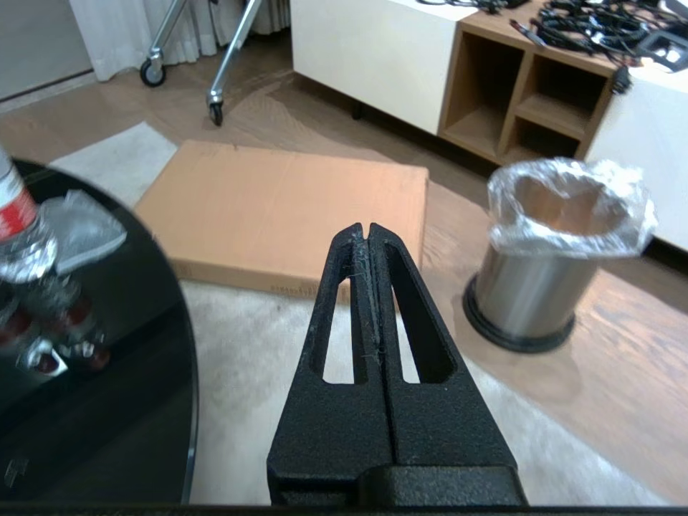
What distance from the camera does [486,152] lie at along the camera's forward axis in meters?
1.25

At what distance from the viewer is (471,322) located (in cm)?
101.0

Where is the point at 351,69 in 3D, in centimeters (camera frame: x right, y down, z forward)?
(2.1, -57.4, 144.4)

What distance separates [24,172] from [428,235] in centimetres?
88.5

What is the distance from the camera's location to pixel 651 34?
93.5 centimetres

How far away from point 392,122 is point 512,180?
0.85 metres

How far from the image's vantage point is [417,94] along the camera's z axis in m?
1.31

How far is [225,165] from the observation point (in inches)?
49.90

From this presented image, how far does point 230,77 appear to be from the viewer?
6.123 feet

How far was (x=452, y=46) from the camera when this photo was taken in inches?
45.32

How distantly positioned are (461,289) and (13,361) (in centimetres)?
87.8

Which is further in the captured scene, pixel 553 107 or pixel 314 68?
pixel 314 68

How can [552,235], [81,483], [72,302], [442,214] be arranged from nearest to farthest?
1. [81,483]
2. [72,302]
3. [552,235]
4. [442,214]

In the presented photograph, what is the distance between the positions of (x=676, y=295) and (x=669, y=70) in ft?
1.59

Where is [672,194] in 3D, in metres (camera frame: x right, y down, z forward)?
(0.658, -0.127, 0.967)

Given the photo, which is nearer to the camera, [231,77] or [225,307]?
[225,307]

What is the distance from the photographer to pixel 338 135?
61.96 inches
